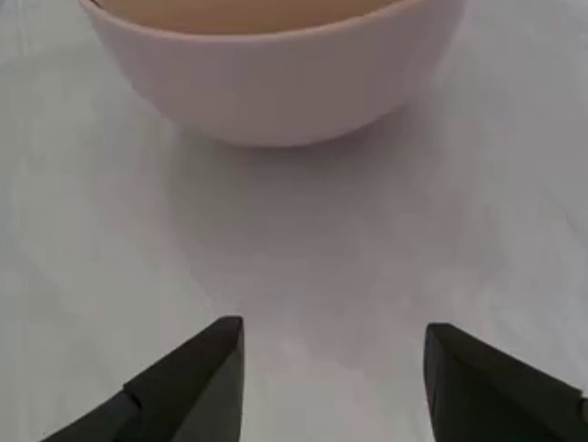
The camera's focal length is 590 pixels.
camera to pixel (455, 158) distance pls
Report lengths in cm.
approximately 28.6 cm
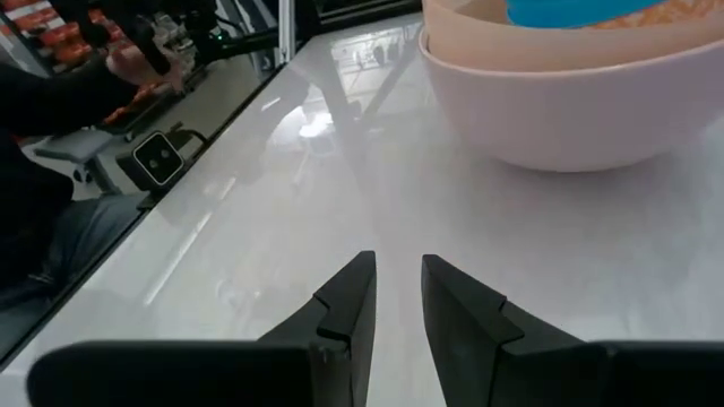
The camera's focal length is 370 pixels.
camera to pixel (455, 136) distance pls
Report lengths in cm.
approximately 31.1 cm
